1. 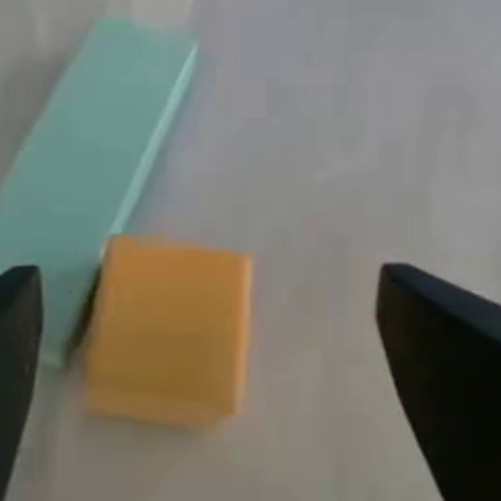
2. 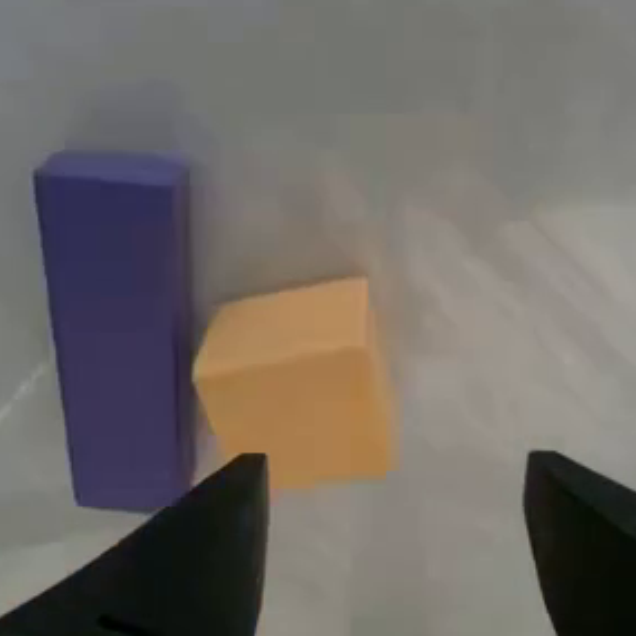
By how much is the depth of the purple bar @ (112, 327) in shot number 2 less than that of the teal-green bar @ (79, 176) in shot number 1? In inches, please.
0.8 inches
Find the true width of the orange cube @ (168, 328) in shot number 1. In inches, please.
1.1 inches
